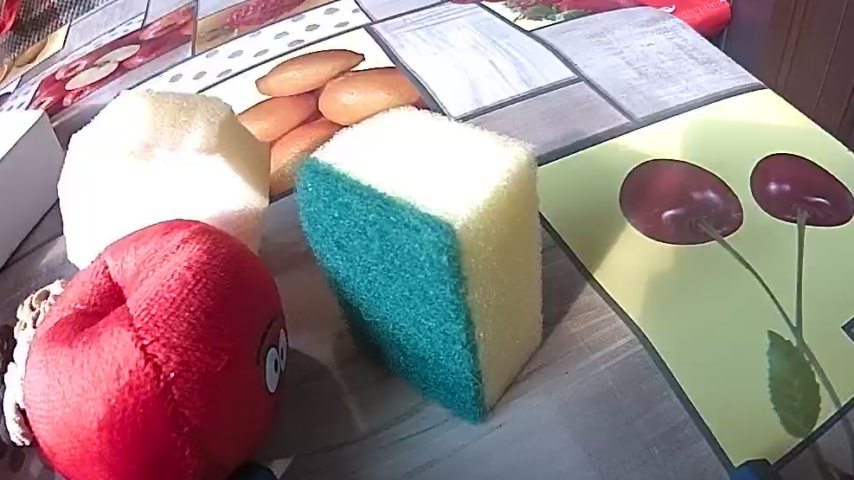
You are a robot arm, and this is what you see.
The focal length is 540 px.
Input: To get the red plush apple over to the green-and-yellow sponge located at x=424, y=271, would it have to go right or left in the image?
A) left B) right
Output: B)
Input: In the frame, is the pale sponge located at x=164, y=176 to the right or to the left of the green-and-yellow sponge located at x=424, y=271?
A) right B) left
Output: B)
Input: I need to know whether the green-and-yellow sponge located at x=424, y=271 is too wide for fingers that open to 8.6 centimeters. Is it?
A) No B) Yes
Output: A)
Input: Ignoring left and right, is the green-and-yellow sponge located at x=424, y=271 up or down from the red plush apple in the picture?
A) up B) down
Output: A)
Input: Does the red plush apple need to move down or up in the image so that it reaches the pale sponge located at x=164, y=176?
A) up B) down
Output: A)
